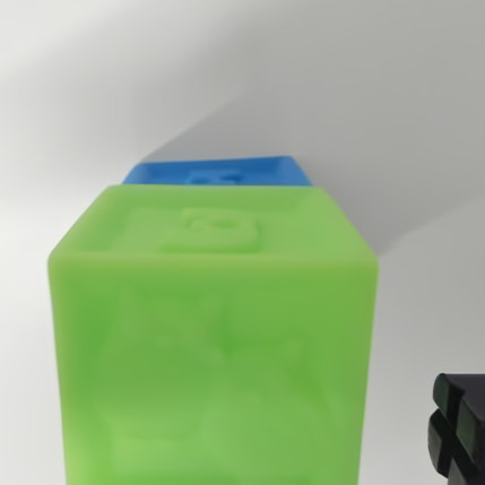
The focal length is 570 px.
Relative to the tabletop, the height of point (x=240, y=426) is 10.5 cm.
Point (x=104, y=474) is 10.5 cm above the tabletop.
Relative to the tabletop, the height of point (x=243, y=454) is 10.5 cm.
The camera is 19.4 cm above the tabletop.
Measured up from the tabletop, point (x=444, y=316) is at 0.0 cm.
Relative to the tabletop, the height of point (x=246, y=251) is 10.0 cm.
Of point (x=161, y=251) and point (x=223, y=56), point (x=223, y=56) is lower.
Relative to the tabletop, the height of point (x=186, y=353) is 10.5 cm.
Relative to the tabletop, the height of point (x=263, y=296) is 10.5 cm.
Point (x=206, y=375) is 10.4 cm above the tabletop.
